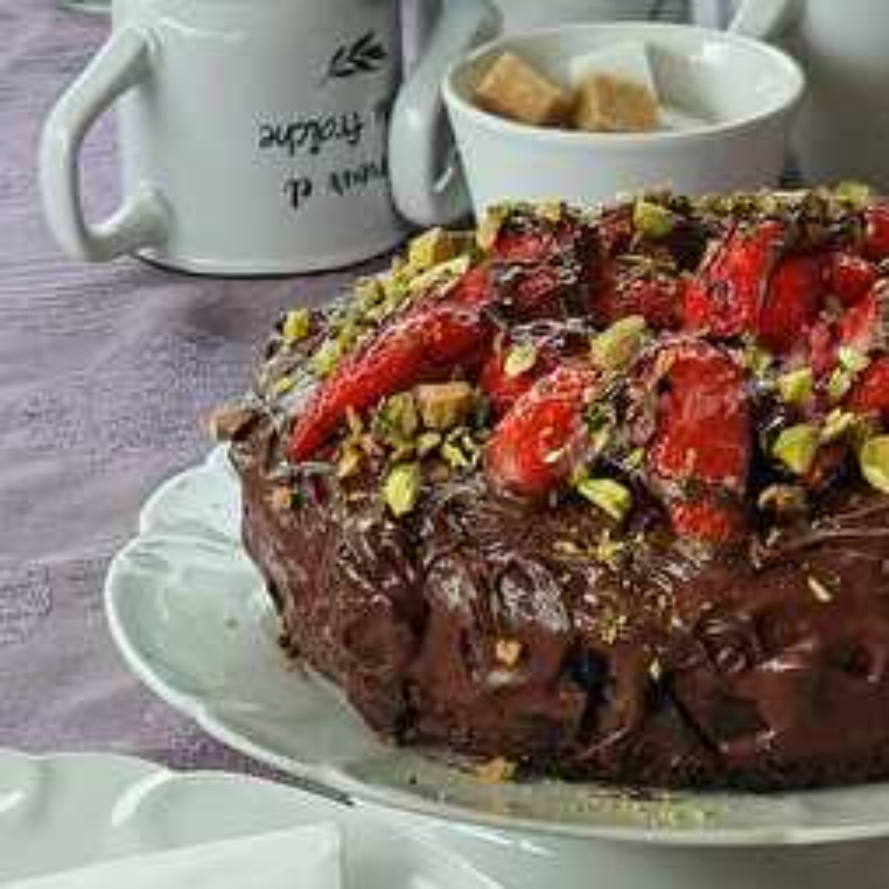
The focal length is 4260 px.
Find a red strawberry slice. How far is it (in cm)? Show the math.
Position in the image: (701, 439)
Edge pixels: (698, 341), (708, 540)
Size in the image = √((708 − 698)² + (540 − 341)²) = 199 px
Actual size ≈ 4.4 cm
Depth = focal length × actual size / size in the image = 4260 × 4.4 / 199 = 94.2 cm
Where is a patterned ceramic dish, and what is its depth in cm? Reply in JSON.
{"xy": [719, 831], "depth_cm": 92.9}
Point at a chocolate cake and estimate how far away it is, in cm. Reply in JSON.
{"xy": [733, 491], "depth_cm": 93.6}
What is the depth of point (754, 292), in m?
0.998
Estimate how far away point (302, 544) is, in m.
0.983
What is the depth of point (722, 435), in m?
0.939
